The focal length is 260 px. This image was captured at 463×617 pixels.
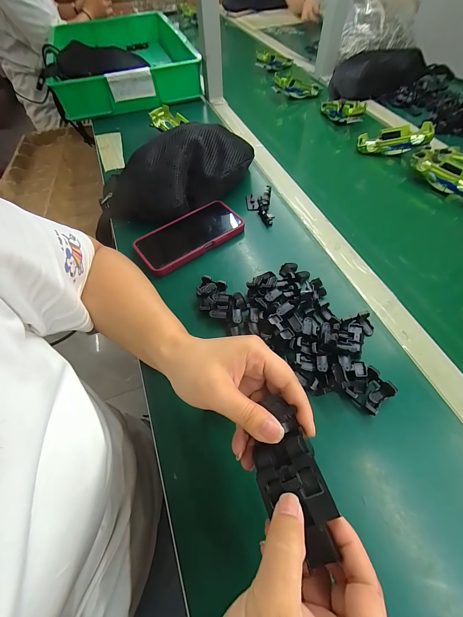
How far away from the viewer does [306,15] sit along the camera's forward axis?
918 millimetres

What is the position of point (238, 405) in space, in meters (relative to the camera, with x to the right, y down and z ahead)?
(0.005, 0.069, 0.188)

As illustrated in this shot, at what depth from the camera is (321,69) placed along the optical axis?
0.849 m

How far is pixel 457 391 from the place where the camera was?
284 millimetres

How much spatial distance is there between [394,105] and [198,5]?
39.59 inches

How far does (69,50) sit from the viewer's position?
64.5cm

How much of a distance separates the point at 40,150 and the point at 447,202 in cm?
117.2

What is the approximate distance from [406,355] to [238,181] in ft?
1.169

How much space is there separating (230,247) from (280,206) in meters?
0.126

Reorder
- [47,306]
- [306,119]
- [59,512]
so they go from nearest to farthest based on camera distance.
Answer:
[59,512] → [47,306] → [306,119]

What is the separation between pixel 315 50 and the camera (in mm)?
799

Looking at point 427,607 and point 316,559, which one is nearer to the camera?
point 316,559

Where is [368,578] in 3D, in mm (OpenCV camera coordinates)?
(77, 152, 149)

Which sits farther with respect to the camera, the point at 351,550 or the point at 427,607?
the point at 427,607

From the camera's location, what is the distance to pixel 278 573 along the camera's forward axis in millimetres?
136

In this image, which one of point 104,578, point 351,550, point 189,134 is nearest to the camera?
point 351,550

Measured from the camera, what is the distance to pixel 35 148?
90.3 cm

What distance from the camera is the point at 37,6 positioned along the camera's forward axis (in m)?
0.809

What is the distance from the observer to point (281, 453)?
0.629 ft

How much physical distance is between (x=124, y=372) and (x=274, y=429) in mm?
1018

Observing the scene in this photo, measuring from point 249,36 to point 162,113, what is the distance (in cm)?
82.1

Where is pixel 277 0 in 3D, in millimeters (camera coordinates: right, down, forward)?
(182, -1213, 1042)

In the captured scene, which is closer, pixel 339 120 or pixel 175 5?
pixel 339 120
